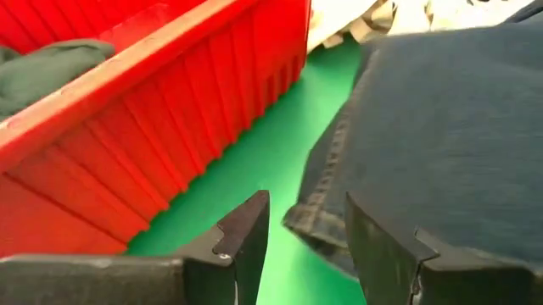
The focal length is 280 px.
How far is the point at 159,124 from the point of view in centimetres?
25.7

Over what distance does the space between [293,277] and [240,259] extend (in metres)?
0.271

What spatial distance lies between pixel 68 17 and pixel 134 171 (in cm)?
41.7

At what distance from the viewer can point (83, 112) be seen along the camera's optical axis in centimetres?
17.8

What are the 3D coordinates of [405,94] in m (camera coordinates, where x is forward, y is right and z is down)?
(0.218, 0.105, -0.049)

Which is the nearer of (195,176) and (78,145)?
(78,145)

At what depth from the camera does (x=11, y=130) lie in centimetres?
15.8

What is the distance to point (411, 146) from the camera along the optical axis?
0.653 ft

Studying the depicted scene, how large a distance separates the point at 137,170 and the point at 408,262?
0.263 m

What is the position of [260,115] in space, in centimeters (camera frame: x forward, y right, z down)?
(42.7, -2.1, -6.2)

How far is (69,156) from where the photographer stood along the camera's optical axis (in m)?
0.198

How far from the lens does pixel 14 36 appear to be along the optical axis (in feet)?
1.445

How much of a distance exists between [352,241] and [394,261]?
26 millimetres

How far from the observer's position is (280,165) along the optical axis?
1.291 feet

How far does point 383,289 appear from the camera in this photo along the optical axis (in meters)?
0.073

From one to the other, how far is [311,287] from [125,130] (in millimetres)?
247

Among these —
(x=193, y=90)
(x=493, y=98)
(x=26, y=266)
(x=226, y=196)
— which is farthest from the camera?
(x=226, y=196)

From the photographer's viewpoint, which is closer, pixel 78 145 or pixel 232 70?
pixel 78 145

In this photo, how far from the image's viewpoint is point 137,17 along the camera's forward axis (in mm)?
572

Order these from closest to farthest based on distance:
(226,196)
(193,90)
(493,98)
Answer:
(493,98) < (193,90) < (226,196)

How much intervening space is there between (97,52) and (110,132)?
324 mm

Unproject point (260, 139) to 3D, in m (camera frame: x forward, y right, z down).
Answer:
(0.423, -0.020, -0.024)

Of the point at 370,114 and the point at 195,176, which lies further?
the point at 195,176
